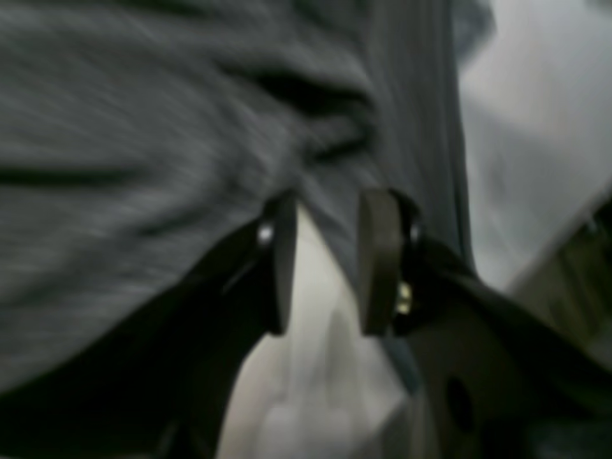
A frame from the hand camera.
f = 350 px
Looking from the camera, how much further away is point 361,82 than point 230,189? Answer in a sentence.
Answer: Point 361,82 is farther by 50 millimeters.
Quick one: depth of point 121,117? Tell me briefly.
Answer: Depth: 146 millimeters.
camera distance: point 80,153 less than point 210,42?
Answer: Yes
distance from camera to point 62,153? Tell me briefly.
Answer: 134 millimeters, roughly.
How far into the scene is point 88,108, counting from the camera? Tell me briefly.
Answer: 141 millimeters from the camera.
